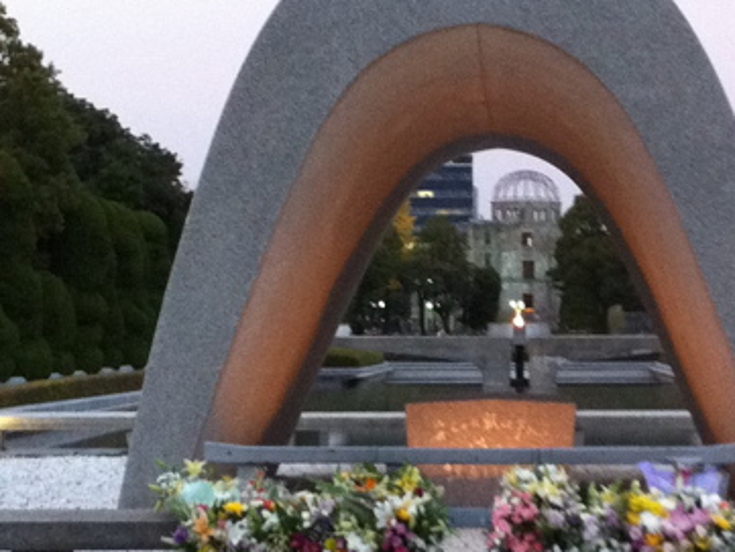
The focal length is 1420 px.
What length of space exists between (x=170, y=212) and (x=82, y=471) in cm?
3725

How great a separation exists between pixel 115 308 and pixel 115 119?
728 inches

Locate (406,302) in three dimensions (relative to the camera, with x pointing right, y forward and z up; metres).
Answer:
(2.06, 75.16, -1.39)

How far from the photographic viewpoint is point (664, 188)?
6.87 m

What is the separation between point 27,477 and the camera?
11737 millimetres

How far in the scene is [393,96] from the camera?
780cm

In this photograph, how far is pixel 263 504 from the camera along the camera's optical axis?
16.7ft

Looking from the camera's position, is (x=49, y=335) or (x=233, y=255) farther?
(x=49, y=335)

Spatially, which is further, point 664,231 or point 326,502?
point 664,231

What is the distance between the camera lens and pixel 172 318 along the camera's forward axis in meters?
7.01

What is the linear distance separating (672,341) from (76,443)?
32.7 feet

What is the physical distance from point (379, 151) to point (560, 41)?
1981 millimetres

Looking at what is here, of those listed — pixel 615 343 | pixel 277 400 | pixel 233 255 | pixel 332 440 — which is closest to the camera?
pixel 233 255

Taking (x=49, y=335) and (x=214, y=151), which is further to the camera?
(x=49, y=335)

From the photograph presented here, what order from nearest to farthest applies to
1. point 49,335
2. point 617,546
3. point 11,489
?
1. point 617,546
2. point 11,489
3. point 49,335

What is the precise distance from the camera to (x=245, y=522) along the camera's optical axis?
5.02 m

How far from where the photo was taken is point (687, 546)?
187 inches

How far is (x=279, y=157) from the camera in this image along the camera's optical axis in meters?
6.97

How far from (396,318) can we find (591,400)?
1909 inches

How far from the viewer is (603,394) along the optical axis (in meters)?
31.3

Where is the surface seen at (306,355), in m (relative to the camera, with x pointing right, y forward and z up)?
(-0.41, 9.73, -0.54)

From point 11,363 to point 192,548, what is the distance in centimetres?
2016

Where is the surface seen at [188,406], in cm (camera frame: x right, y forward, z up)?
(-86, 704, -63)
